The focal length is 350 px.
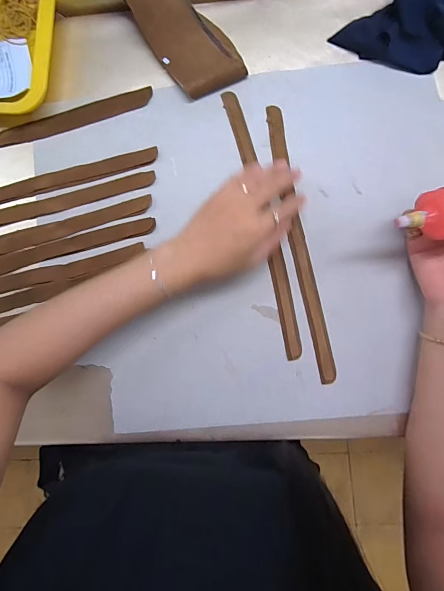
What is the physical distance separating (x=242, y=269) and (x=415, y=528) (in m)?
0.284

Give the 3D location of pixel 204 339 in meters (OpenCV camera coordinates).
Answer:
(-0.022, 0.045, 0.407)

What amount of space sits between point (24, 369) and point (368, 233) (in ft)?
1.241

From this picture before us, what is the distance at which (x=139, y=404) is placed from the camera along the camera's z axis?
1.345ft

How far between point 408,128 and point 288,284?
0.230m

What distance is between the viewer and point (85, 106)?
389 mm

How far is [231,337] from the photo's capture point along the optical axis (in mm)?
408

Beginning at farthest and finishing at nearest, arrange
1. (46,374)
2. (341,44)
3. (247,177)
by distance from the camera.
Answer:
1. (341,44)
2. (247,177)
3. (46,374)

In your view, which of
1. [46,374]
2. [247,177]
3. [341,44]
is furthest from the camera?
[341,44]

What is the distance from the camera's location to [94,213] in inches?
15.53

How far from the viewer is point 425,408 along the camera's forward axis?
0.383 m

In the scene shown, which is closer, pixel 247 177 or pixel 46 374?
pixel 46 374

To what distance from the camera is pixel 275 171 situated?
351 mm

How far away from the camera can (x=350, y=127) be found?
0.398m

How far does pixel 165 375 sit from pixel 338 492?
3.179ft

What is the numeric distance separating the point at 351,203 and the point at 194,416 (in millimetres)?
299

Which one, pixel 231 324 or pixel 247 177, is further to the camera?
pixel 231 324

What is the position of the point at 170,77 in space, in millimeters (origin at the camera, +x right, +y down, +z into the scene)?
(-63, -270, 382)

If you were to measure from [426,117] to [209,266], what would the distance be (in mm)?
317

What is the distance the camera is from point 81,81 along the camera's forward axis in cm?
38.6

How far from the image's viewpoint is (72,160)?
1.285 ft

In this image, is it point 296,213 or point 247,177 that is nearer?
point 247,177

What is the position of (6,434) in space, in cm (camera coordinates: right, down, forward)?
(-17.1, 10.6, 27.9)
